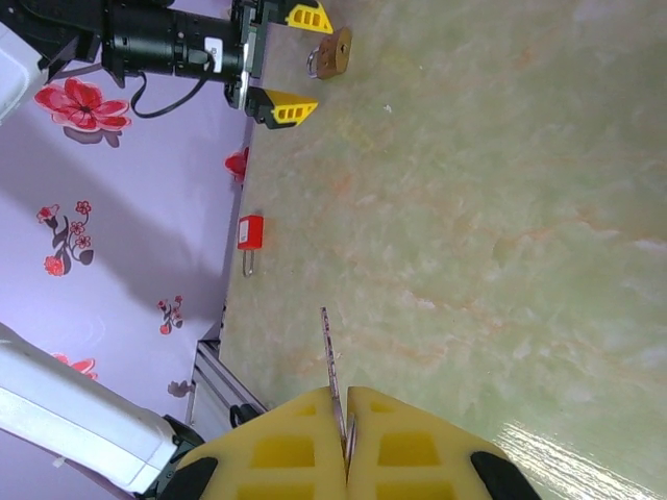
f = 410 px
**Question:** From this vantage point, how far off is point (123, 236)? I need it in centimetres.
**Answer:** About 63.5cm

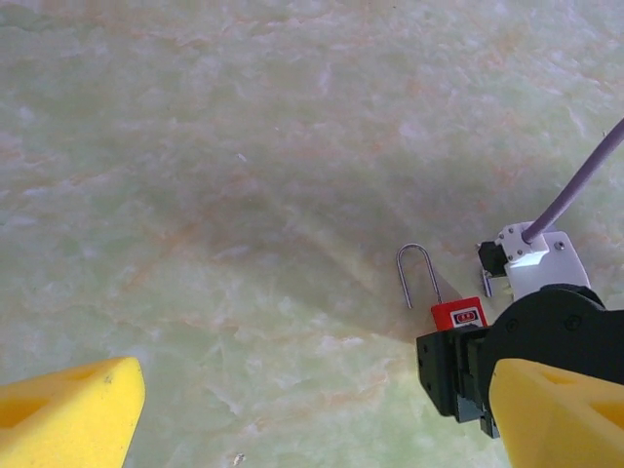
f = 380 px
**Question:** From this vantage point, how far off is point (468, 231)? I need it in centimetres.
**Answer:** About 37.5cm

